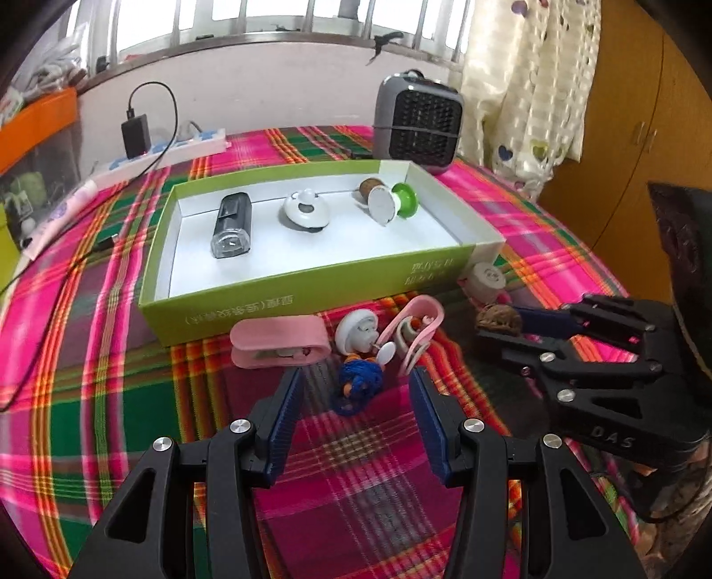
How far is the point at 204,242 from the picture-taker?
0.614 ft

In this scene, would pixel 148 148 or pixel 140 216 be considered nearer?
pixel 140 216

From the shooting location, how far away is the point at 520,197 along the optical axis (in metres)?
0.361

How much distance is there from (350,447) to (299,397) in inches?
1.33

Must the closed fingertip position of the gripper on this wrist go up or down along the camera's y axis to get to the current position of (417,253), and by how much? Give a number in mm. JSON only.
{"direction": "up", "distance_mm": 63}

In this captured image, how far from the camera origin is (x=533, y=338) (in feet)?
0.538

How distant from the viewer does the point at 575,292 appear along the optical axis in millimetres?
216

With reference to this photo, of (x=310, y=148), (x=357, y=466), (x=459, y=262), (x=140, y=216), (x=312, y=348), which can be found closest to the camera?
(x=357, y=466)

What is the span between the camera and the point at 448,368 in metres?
0.145

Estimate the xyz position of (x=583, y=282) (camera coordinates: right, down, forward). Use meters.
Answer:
(0.259, -0.024, 0.233)

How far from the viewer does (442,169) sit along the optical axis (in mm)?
322

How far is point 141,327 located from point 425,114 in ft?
1.138

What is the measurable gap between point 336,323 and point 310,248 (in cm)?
6.9

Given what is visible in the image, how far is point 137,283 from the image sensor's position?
15.5 cm

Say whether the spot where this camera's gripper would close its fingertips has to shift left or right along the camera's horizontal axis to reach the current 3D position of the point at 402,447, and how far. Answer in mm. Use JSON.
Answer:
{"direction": "right", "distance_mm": 22}

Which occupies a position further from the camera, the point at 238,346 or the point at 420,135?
the point at 420,135

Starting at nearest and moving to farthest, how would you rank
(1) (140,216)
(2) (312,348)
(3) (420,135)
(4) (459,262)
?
(2) (312,348) → (4) (459,262) → (1) (140,216) → (3) (420,135)

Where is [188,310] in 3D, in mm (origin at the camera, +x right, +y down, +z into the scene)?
(-81, 4, 116)

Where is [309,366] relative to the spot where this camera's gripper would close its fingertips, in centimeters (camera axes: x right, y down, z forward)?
(-2.4, -0.3, 0.6)

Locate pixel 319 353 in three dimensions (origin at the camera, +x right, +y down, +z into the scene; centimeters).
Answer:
(-1.8, 2.5, 13.4)

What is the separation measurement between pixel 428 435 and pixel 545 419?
107mm

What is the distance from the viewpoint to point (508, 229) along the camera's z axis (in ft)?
0.882

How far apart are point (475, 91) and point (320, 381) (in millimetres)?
779

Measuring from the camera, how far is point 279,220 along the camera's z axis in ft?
0.708

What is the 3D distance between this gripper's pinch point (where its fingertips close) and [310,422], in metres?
0.032

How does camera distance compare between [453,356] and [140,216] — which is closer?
[453,356]

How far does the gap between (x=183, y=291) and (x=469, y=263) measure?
0.196 m
